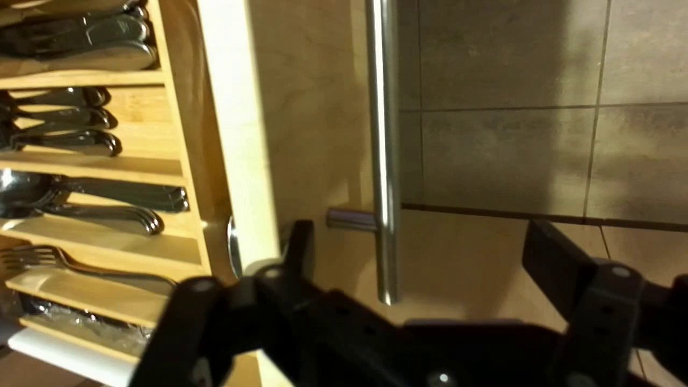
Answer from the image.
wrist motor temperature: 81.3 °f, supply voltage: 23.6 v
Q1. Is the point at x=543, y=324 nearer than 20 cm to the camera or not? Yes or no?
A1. no

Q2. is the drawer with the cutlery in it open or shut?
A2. open

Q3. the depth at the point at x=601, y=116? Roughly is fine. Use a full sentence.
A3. From the viewpoint of this photo, the point at x=601, y=116 is 79 cm away.

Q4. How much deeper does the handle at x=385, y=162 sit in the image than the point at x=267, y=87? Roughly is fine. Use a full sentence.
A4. Behind the point at x=267, y=87, at a greater camera distance, sits the handle at x=385, y=162, by 3 cm.

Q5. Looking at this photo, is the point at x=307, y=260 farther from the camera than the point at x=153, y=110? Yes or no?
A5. no

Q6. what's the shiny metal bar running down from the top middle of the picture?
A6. a handle

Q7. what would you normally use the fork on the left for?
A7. eating food

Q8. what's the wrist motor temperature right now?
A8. the wrist motor is at 81.3 °f.

